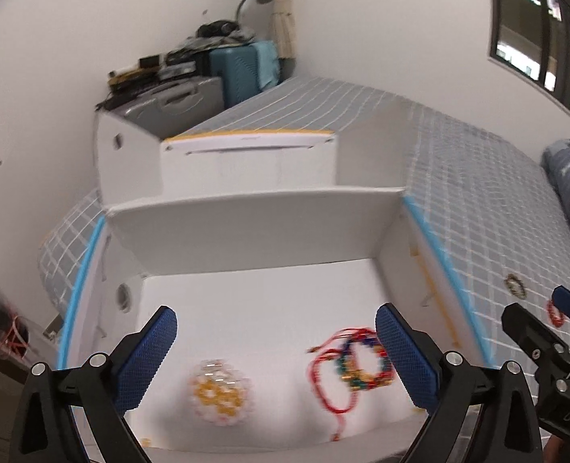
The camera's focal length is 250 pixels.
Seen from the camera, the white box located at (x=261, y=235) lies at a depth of 275 millimeters.
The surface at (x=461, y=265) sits 343 millimeters from the camera.
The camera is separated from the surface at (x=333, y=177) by 476 millimeters.
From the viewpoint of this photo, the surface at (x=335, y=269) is 325 millimeters away.
